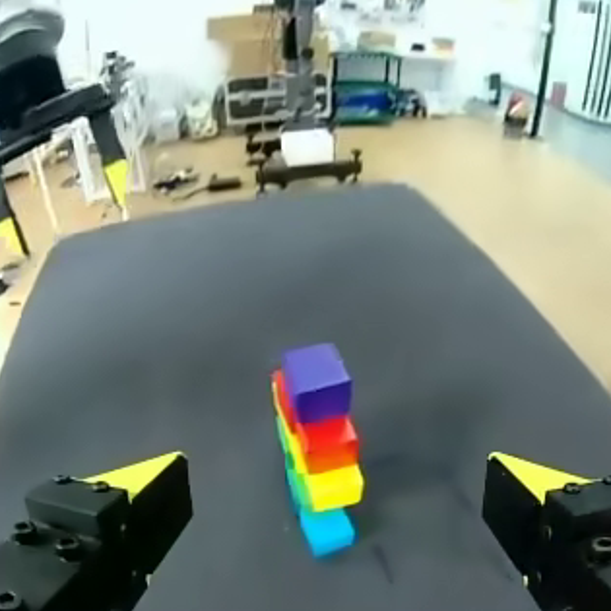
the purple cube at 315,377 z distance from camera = 20.7 cm.
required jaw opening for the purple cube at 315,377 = 3.1 cm.
